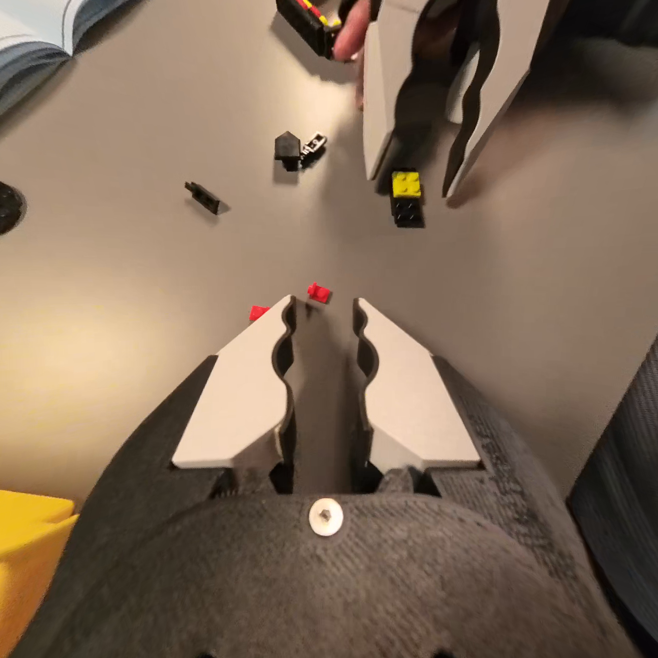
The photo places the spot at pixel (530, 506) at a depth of 2.2in.
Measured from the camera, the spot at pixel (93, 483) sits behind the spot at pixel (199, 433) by 2.2in.
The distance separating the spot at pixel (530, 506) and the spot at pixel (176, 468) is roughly 3.0in.
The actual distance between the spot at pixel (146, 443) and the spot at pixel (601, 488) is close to 11.7in.
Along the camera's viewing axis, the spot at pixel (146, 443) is 2.6in out.
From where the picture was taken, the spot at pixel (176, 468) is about 2.4in away.
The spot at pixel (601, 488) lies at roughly 8.1in from the camera.
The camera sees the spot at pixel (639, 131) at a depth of 8.5in.
